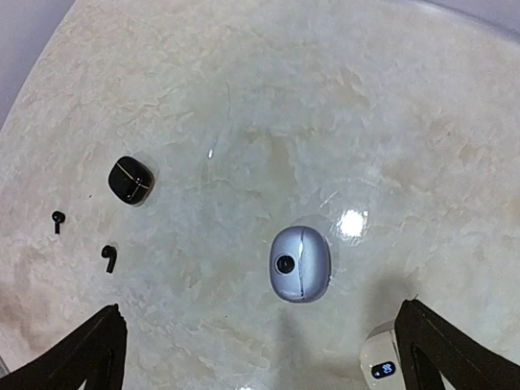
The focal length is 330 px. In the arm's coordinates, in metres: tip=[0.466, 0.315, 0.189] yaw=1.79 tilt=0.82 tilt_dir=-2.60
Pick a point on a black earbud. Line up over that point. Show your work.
Black earbud: pixel (109, 253)
Spot straight below the gripper: (331, 287)
Gap right in the image ≈ -0.238 m
Gap up in the image ≈ 0.031 m
Image right, in the arm's axes = (cos(yaw), sin(yaw)) = (cos(1.79), sin(1.79)) = (-0.217, 0.976)
Image up, in the arm's axes = (-sin(yaw), cos(yaw)) = (-0.976, -0.217)
Move = gap right * image right + gap up * image up = -0.238 * (-0.217, 0.976) + 0.031 * (-0.976, -0.217) = (0.021, -0.239) m
Goal = tip + move = (0.466, 0.315) + (0.021, -0.239) = (0.487, 0.076) m
Length of the move = sqrt(0.021^2 + (-0.239)^2) = 0.240 m
Lined up before moving (within 0.02 m)? 0.240 >= 0.02, so no
